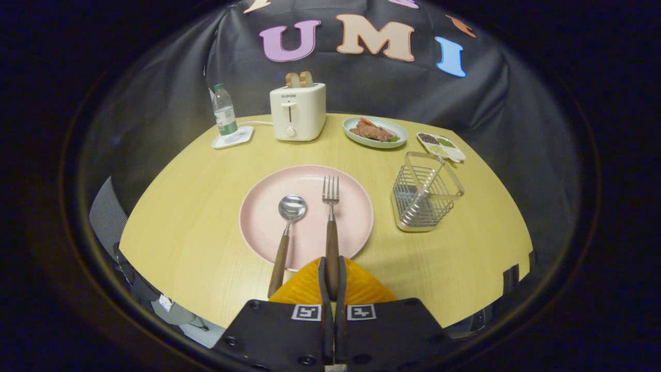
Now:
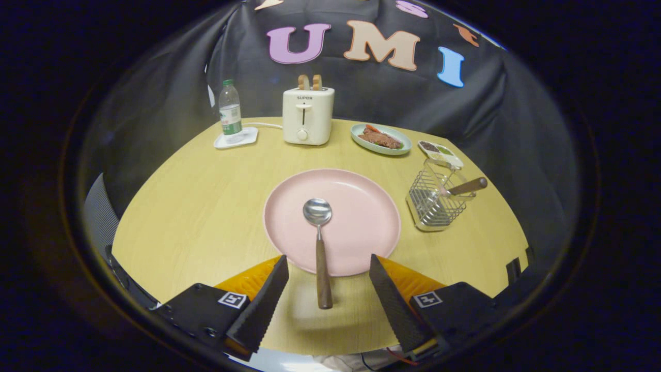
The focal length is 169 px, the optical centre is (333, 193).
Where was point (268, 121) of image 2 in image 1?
[265, 119]
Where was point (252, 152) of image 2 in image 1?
[246, 150]
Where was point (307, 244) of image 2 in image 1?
[278, 239]
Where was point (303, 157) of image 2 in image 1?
[292, 154]
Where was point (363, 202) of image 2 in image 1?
[341, 199]
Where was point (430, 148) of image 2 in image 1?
[430, 140]
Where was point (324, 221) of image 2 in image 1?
[296, 217]
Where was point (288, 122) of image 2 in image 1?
[276, 120]
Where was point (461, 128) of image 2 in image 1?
[467, 119]
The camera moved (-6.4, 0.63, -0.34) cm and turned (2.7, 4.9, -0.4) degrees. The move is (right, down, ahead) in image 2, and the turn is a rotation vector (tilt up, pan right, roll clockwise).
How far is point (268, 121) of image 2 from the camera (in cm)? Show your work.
In image 1: (265, 119)
Lens distortion: too large to triangulate
Depth ≈ 57.7 cm
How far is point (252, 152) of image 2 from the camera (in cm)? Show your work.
In image 1: (246, 150)
Lens distortion: too large to triangulate
Depth ≈ 39.5 cm
